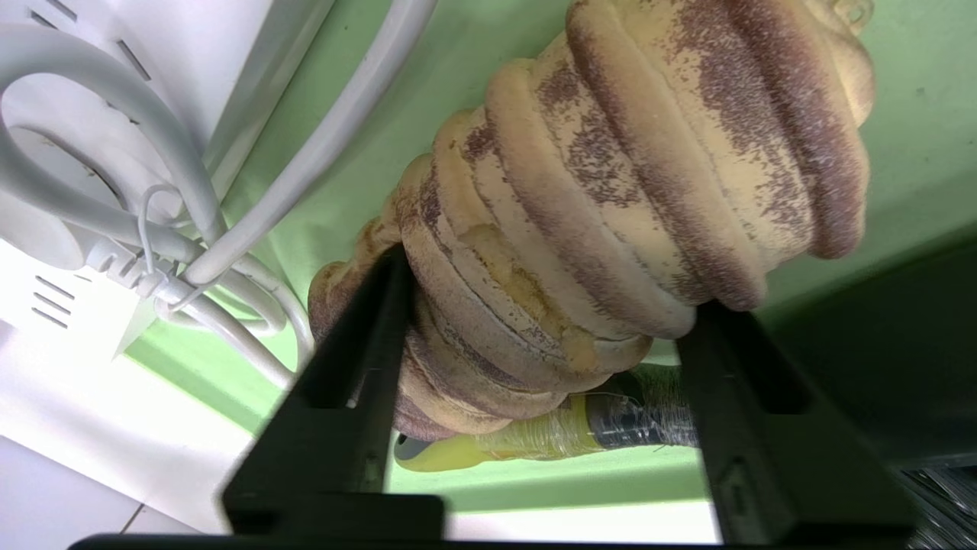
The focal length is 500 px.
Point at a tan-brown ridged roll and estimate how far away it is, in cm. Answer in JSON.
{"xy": [610, 167], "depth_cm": 7.8}
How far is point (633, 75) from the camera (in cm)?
7.2
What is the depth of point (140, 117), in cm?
8.8
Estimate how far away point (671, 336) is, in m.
0.096
